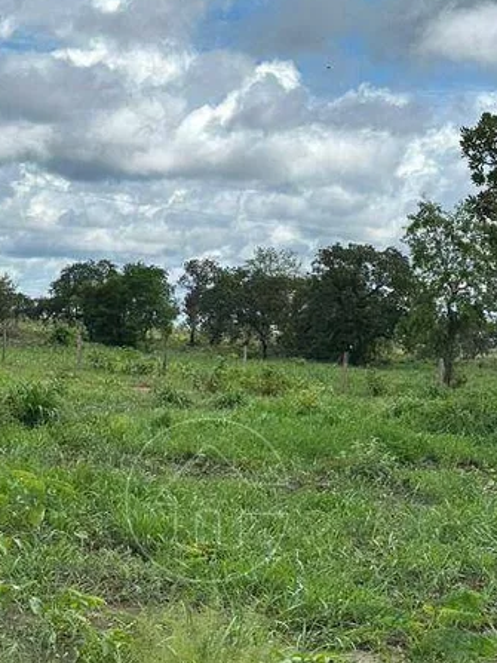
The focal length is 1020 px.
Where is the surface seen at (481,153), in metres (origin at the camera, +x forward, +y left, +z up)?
(15.57, -3.35, 2.53)

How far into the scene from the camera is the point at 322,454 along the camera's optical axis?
10.6 metres

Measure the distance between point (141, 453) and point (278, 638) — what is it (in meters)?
5.32

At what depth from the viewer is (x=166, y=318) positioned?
54269 mm

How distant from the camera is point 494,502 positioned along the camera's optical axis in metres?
8.45

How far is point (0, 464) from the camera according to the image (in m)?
7.93

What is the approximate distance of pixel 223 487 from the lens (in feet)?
27.0

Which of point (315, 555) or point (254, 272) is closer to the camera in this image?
point (315, 555)

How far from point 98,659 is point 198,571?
167 centimetres

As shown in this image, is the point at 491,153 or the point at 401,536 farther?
the point at 491,153

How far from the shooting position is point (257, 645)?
13.4 feet

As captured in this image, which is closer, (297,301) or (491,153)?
(491,153)

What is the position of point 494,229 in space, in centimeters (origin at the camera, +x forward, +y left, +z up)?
(1560, -359, 145)

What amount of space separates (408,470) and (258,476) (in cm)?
161

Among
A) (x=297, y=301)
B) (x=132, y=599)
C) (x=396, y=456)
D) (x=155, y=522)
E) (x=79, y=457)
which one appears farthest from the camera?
(x=297, y=301)

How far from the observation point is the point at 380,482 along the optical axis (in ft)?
30.5

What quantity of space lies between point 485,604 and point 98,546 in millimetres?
2292

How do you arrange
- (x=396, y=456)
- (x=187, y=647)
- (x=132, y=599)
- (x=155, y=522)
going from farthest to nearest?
(x=396, y=456) > (x=155, y=522) > (x=132, y=599) > (x=187, y=647)

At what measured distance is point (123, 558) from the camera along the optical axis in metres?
5.81

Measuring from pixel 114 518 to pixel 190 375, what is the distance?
61.1 ft

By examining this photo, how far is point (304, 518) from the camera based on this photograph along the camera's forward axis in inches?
284

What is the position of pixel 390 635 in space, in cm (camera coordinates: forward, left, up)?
(486, -69, -147)

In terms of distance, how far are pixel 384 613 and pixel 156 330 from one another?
5339 centimetres
